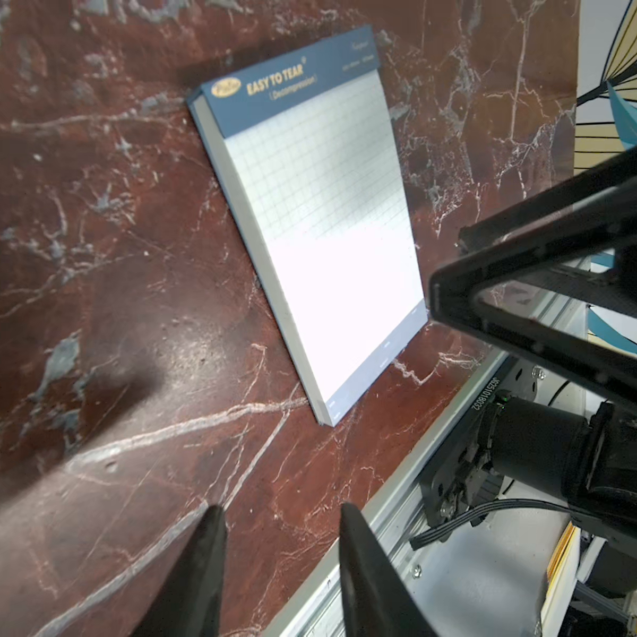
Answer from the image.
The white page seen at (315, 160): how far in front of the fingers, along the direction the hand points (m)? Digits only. 0.096
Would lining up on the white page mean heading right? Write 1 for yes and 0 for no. 1
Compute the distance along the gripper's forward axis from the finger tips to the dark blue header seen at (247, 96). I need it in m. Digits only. 0.079
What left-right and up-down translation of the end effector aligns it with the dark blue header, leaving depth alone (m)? left 0.011, up 0.096
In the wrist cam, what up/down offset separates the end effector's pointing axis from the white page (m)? up 0.076
